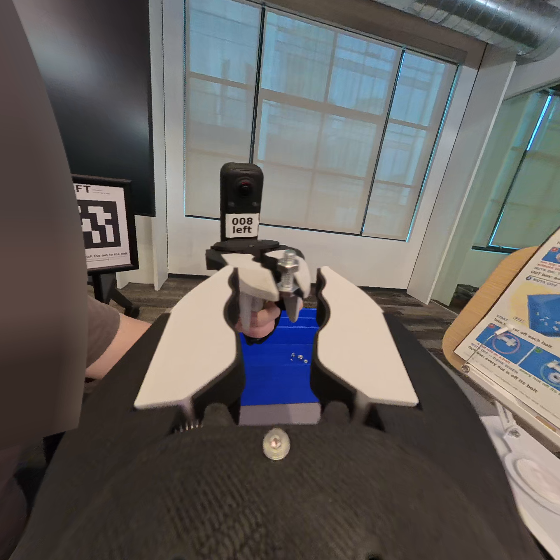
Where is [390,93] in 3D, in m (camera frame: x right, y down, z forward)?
(1.261, -2.139, 2.690)

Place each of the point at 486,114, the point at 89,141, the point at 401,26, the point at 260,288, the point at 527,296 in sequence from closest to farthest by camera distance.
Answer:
the point at 260,288 → the point at 527,296 → the point at 89,141 → the point at 401,26 → the point at 486,114

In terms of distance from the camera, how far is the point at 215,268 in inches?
7.94

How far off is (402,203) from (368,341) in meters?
3.633

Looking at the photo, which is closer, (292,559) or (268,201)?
(292,559)

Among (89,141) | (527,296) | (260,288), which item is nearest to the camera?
(260,288)

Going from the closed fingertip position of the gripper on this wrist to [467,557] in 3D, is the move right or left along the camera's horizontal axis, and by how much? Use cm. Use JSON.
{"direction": "right", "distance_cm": 3.1}

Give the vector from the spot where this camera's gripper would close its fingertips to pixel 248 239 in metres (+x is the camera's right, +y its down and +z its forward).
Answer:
(-0.037, -0.042, 0.138)

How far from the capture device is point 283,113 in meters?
2.574

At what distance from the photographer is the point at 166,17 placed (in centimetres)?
210.1

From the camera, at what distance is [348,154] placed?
2.838 metres

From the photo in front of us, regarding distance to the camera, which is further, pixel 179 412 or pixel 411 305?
pixel 411 305

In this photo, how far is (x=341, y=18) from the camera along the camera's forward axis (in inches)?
91.17

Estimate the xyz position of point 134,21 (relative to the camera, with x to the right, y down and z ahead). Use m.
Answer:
(-0.629, -1.113, 1.013)

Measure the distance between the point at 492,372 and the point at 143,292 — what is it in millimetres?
2709

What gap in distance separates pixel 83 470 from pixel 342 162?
10.735 ft

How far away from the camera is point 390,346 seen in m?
0.078

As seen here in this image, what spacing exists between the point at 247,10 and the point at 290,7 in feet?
1.316

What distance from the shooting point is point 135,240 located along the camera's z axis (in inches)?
33.13

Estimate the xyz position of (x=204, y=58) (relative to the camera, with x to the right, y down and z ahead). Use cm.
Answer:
(-74.4, -216.5, 229.9)

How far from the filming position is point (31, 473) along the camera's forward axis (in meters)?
0.406

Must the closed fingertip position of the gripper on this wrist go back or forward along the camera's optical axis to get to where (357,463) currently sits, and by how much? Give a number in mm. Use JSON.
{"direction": "back", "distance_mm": 98}

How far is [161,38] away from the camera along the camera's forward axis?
2108mm

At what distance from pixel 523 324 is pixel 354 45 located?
131.34 inches

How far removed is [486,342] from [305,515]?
47.5 centimetres

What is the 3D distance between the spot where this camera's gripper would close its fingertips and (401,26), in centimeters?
360.4
